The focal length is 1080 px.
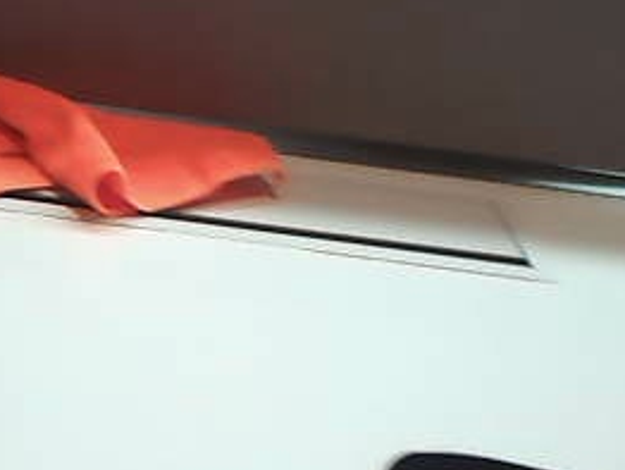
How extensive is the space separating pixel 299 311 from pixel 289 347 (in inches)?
1.48

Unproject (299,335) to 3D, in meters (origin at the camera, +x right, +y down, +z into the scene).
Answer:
(-0.006, 0.048, 0.522)

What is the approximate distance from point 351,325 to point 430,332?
1.58 inches

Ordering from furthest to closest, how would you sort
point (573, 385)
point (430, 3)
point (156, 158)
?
point (430, 3) > point (156, 158) > point (573, 385)

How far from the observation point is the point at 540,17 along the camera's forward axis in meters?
0.708

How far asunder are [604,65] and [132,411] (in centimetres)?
42.9

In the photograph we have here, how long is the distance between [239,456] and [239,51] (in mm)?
350

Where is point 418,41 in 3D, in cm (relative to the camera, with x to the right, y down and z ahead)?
(6.7, -12.4, 71.1)

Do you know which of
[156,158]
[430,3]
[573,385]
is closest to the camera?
[573,385]

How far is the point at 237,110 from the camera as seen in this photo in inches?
28.56

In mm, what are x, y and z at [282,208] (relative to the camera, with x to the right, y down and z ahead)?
(-18, -16, 661)

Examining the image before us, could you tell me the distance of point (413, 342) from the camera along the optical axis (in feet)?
1.759

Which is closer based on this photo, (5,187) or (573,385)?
(573,385)

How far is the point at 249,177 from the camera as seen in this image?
69.6 centimetres

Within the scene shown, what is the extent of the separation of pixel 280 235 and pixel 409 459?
21.4 cm

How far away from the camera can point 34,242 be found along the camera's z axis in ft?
1.830

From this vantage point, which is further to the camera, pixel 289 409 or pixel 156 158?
pixel 156 158

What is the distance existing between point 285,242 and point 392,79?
16.3 centimetres

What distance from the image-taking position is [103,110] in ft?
2.356

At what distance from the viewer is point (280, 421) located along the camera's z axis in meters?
0.451

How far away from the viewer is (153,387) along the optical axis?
17.92 inches

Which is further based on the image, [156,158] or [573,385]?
[156,158]

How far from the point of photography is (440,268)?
2.045ft
